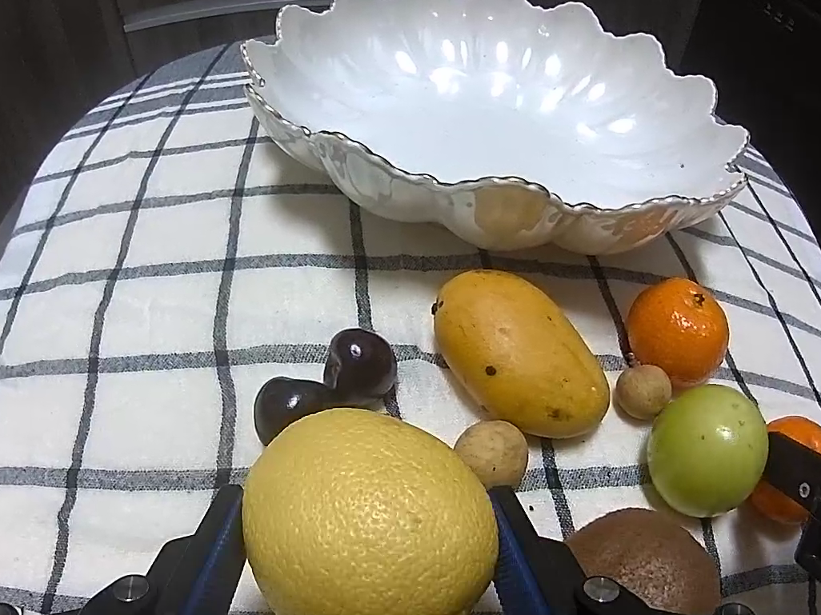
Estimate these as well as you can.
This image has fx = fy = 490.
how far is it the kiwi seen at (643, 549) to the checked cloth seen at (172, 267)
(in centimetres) 22.4cm
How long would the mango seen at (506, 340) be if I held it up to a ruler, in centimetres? 7.3cm, roughly.
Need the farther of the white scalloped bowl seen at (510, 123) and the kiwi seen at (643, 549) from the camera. That would be the white scalloped bowl.
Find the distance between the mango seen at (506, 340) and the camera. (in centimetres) Roughly 16.1cm.
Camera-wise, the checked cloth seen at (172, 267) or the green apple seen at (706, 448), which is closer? The green apple is closest.
